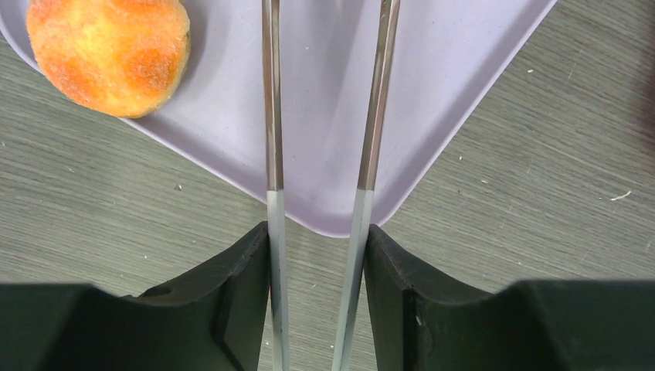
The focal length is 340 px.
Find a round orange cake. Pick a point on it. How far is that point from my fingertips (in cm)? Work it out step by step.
Where the fingertips would meet: pixel (316, 230), depth ≈ 14.9 cm
Round orange cake: pixel (112, 44), depth ≈ 13.2 cm
Ahead = object depth - fingertip depth = 13.2 - 14.9 = -1.7 cm
Right of the fingertips ≈ -8.1 cm
Down from the fingertips ≈ -7.6 cm
Total distance = √(ahead² + right² + down²) = √((-1.7)² + (-8.1)² + (-7.6)²) = 11.2 cm
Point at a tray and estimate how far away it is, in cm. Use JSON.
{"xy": [463, 38], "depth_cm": 17.1}
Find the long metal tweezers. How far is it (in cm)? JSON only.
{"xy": [362, 210], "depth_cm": 14.0}
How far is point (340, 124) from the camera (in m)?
0.18
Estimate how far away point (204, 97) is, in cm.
17.5
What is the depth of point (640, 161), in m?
0.20
